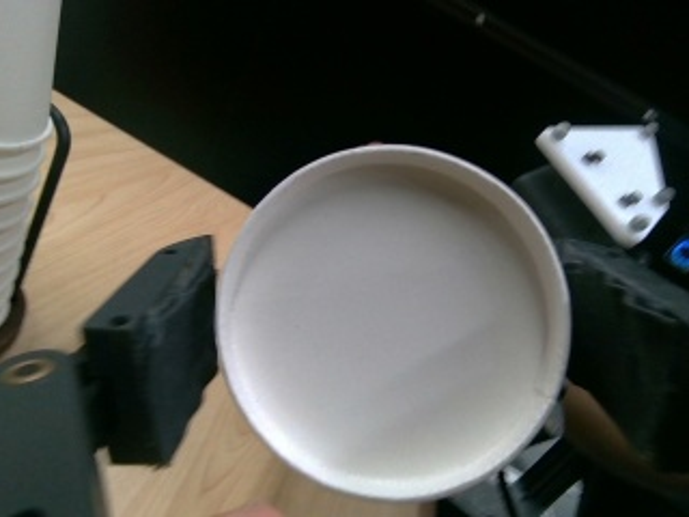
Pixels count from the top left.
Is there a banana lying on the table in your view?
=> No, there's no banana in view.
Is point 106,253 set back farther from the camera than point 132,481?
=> Yes.
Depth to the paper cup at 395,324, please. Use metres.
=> 0.094
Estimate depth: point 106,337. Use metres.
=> 0.068
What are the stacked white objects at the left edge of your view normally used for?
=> They look like disposable cups, which are normally used for holding drinks.
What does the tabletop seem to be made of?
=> Light-coloured wood or wood laminate.
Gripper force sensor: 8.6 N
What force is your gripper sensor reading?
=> 8.6 N
